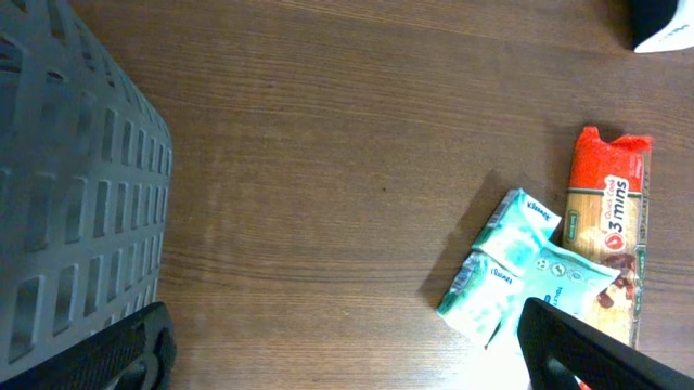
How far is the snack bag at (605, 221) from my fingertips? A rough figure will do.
38 cm.

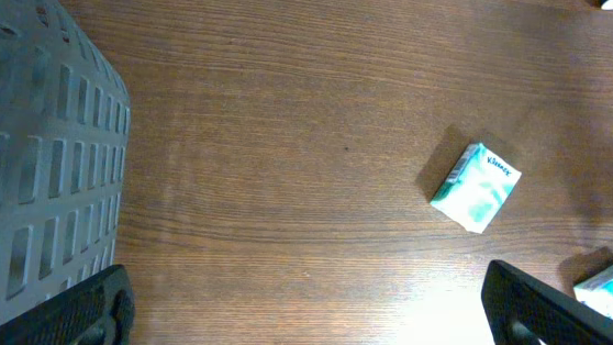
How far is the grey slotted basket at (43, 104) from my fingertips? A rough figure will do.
14 cm.

